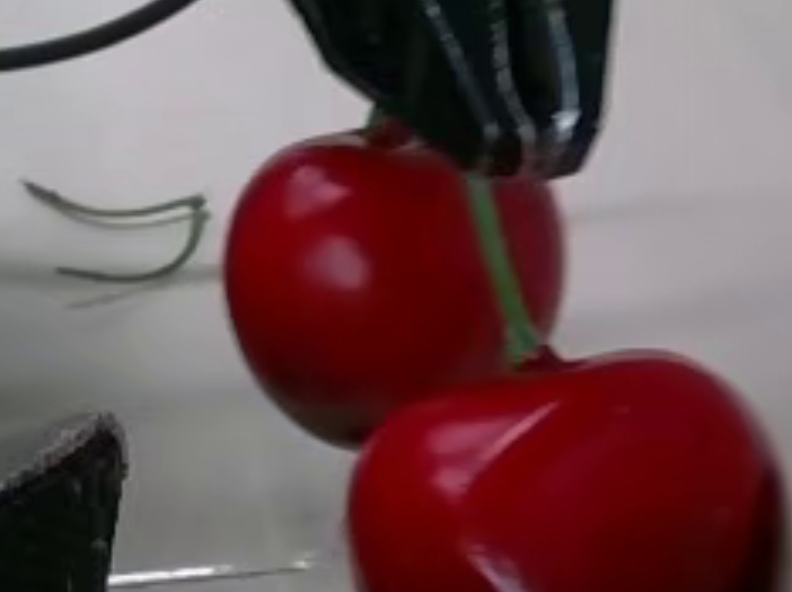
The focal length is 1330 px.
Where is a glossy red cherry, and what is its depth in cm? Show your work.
Pixel: (566, 529)
Opposite edges: (358, 574), (787, 559)
Apparent span = sqrt((787 - 358)**2 + (574 - 559)**2) = 429 px
Actual span ~ 2.8 cm
Distance from the camera = focal length * actual span / apparent span = 1330 * 2.8 / 429 = 8.7 cm
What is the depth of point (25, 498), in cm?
8.3
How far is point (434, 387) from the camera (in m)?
0.113
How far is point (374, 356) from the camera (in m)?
0.111
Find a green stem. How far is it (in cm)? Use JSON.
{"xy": [522, 336], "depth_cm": 10.9}
